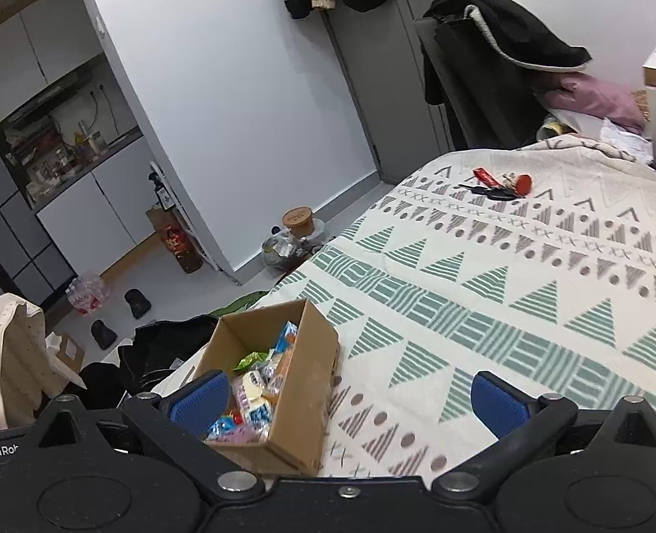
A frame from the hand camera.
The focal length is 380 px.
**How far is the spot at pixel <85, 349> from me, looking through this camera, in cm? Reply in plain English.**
In this image, the depth of the spot at pixel <85, 349> is roughly 174.3 cm.

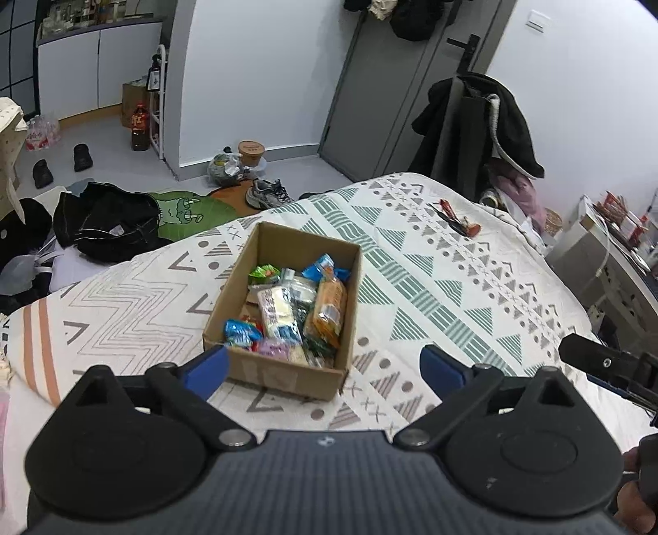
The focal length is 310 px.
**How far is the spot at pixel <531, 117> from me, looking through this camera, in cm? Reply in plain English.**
In this image, the depth of the spot at pixel <531, 117> is roughly 89.2 cm.

